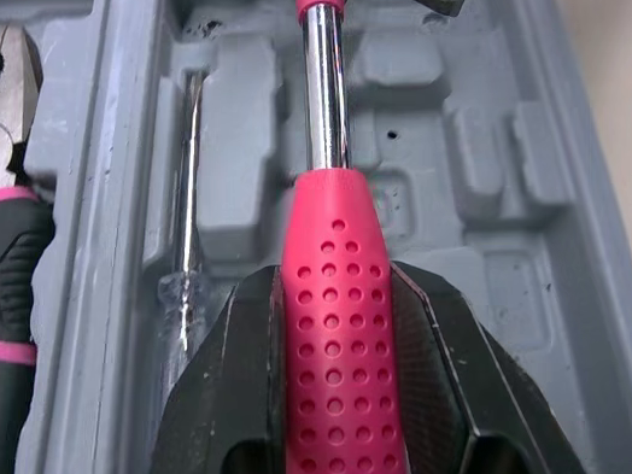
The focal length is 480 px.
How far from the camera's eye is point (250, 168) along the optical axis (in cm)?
12.1

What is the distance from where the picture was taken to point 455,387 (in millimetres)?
60

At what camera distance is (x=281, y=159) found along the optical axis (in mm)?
126

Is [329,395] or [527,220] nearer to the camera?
[329,395]

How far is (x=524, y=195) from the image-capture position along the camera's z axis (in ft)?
0.392

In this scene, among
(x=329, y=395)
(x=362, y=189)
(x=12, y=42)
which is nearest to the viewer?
(x=329, y=395)

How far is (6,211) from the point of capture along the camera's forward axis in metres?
0.116

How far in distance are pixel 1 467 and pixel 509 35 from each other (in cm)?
16.8

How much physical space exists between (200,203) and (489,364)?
8.1cm

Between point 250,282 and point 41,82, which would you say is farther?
point 41,82

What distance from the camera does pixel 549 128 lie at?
121 millimetres

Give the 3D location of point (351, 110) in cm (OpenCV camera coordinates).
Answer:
(1.0, -3.5, 13.0)

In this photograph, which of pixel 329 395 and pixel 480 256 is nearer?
pixel 329 395

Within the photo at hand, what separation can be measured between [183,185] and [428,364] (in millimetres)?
82

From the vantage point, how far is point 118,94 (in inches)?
5.03

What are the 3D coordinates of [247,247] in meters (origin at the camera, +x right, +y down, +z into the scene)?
(-0.017, 0.003, 0.118)

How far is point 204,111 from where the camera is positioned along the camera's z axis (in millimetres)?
129

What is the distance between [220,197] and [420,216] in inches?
1.99

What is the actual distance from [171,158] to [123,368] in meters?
0.054

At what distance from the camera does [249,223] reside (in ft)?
0.380

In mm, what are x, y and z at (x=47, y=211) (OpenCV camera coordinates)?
(-69, -7, 121)

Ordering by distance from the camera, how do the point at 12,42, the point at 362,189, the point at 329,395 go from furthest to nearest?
the point at 12,42 > the point at 362,189 > the point at 329,395

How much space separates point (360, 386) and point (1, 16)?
16.0cm
